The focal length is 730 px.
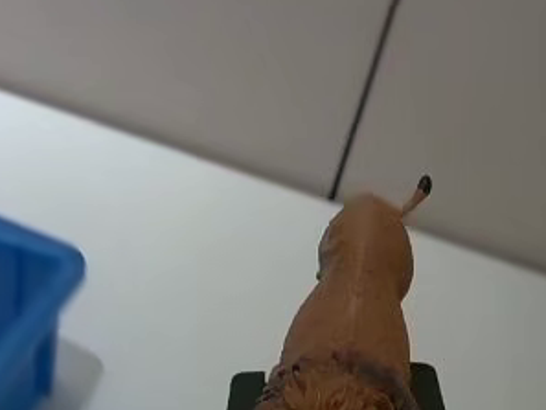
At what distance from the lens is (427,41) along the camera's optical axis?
441 millimetres

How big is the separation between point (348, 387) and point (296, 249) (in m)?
0.32

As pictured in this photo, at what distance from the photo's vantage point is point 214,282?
42.2cm

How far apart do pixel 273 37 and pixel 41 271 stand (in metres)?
0.23

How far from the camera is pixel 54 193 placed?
17.88 inches

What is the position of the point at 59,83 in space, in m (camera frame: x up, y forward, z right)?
(0.088, 0.533, -0.154)

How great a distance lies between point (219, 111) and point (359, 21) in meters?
0.12

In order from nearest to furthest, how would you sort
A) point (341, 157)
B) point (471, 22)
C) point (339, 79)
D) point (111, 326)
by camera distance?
point (111, 326), point (471, 22), point (339, 79), point (341, 157)

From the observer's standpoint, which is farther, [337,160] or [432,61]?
[337,160]

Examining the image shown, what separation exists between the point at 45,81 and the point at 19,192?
0.12m

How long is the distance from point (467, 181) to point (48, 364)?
294 mm

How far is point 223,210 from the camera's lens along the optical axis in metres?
0.48

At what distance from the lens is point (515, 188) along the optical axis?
475mm

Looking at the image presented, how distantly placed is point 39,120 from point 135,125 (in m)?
0.07

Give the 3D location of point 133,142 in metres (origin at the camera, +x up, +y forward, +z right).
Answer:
(0.044, 0.516, -0.098)

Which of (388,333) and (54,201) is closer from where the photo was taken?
(388,333)

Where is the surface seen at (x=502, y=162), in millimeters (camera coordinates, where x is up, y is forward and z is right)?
(28, 468, 151)

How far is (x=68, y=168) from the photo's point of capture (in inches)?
18.80

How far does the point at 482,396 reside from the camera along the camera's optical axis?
39.5cm

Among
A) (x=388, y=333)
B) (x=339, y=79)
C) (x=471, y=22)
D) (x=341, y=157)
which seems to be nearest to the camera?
(x=388, y=333)

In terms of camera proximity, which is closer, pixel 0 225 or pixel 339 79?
pixel 0 225

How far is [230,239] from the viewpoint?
0.46m

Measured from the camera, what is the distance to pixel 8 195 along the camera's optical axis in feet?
1.46
